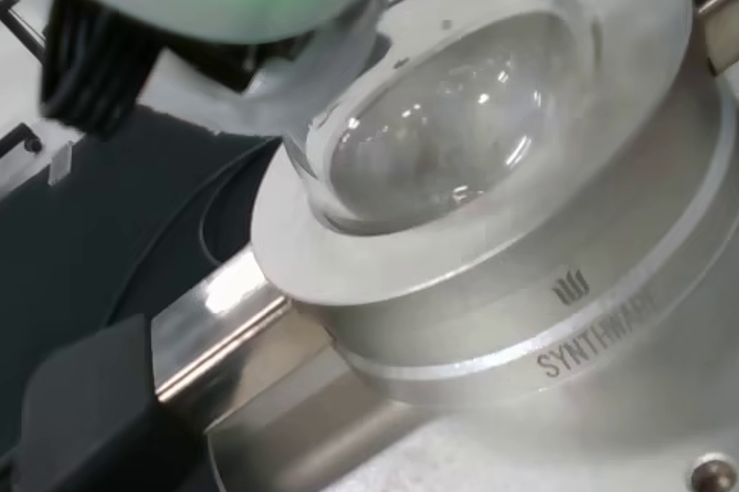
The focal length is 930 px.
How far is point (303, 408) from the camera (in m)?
0.17
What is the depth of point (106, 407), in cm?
16.5
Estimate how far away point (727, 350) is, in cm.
12.6
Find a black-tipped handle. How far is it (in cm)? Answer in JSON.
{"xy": [106, 456], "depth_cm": 15.8}
